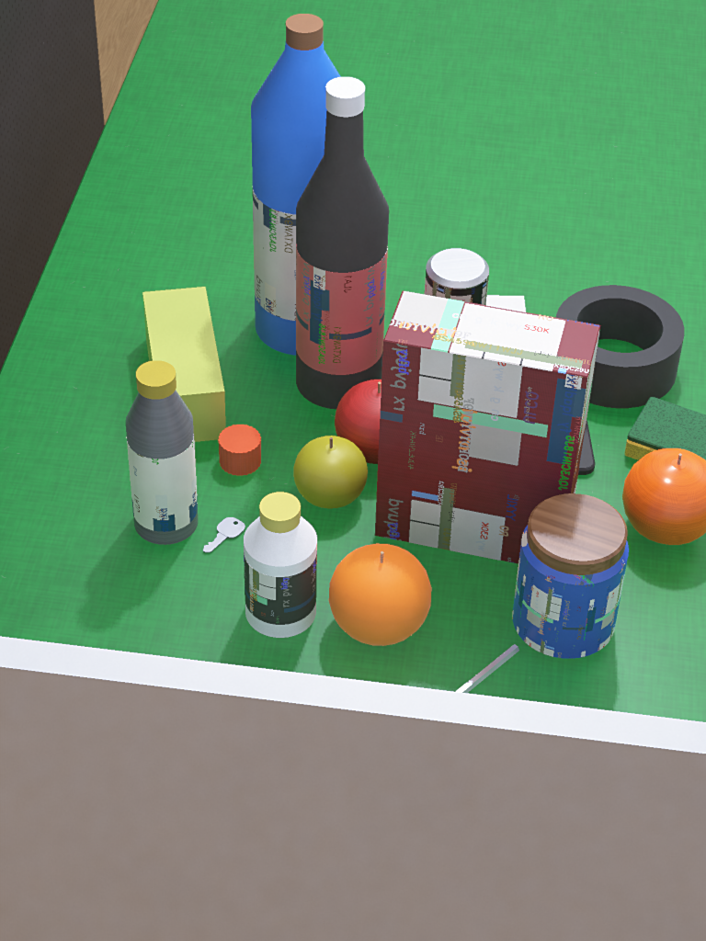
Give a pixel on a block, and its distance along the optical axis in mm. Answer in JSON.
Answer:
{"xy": [189, 353], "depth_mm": 1561}

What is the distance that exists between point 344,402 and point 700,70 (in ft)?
2.404

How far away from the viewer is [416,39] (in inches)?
80.32

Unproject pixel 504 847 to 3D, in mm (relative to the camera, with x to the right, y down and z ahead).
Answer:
(82, 205, 994)

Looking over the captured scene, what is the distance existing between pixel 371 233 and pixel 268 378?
20.5 cm

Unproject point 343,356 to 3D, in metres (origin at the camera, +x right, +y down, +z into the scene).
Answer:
(-0.008, -0.097, 1.553)

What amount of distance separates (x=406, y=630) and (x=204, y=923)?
34.3 cm

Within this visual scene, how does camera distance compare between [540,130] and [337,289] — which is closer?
[337,289]

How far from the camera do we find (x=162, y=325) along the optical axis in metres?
1.587

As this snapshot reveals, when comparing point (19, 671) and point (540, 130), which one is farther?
point (540, 130)

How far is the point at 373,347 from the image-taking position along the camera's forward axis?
61.56 inches

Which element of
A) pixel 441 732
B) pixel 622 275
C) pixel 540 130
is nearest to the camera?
pixel 441 732

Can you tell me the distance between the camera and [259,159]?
152.2 centimetres

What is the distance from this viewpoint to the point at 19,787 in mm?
1019

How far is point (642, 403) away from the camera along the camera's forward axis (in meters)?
1.605

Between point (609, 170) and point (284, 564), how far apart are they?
0.711 m

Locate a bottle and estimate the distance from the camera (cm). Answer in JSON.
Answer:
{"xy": [161, 458], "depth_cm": 140.7}

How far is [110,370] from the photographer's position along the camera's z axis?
1.625 meters

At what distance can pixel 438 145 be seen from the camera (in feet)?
6.205
